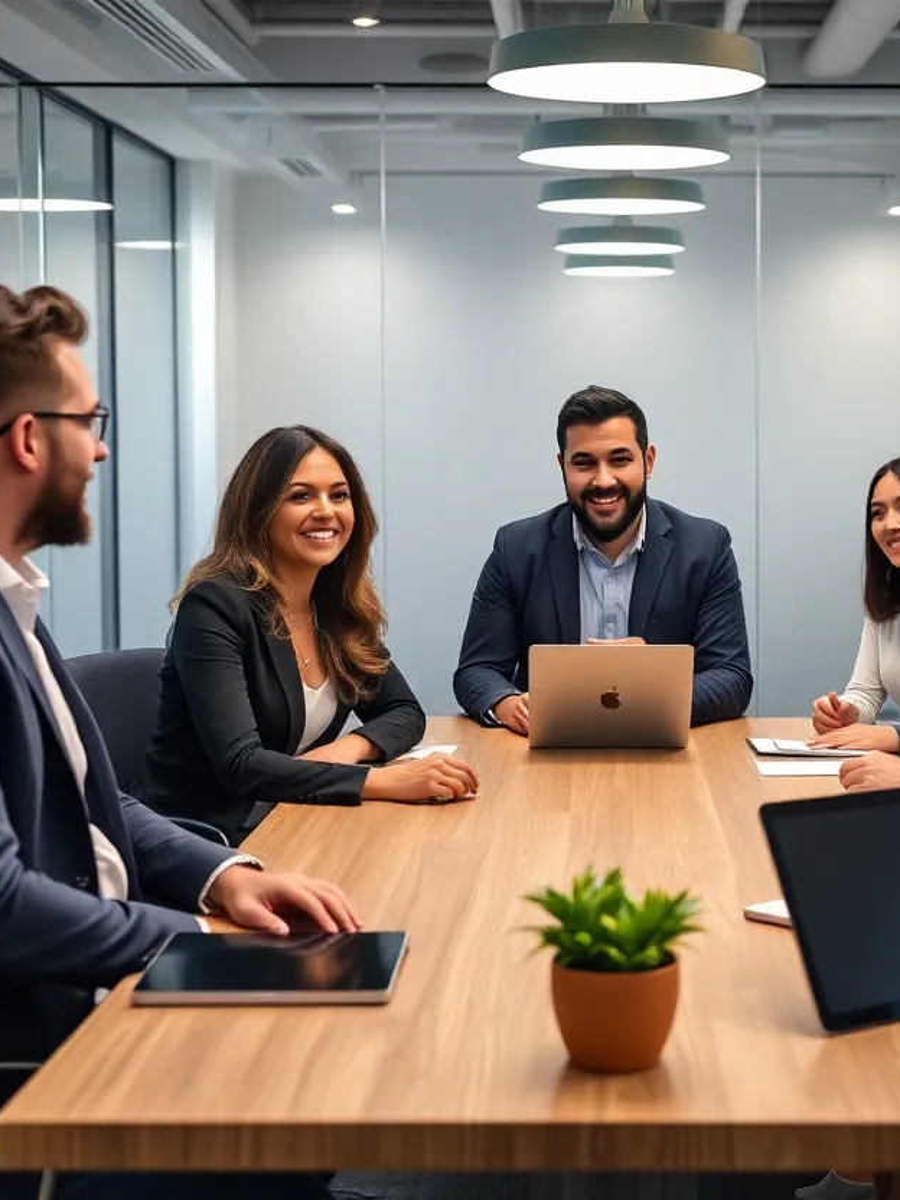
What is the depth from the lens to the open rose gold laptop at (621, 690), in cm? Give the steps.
Edges: (528, 694), (693, 694)
True size across the line of sight: about 33.9 cm
Size in the image = 693 - 528 = 165 px
Focal length: about 1810 px
Distance from the camera = focal length * true size / size in the image = 1810 * 33.9 / 165 = 371.9 cm
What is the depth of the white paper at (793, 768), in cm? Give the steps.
Edges: (755, 766), (840, 766)
True size across the line of sight: about 17.0 cm
Size in the image = 840 - 755 = 85 px
Distance from the camera = focal length * true size / size in the image = 1810 * 17.0 / 85 = 362.0 cm
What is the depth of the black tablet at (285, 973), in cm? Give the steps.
Edges: (144, 969), (401, 966)
True size across the line of sight: about 28.7 cm
Size in the image = sqrt((401 - 144)^2 + (969 - 966)^2) = 257 px
Distance from the camera = focal length * true size / size in the image = 1810 * 28.7 / 257 = 202.1 cm
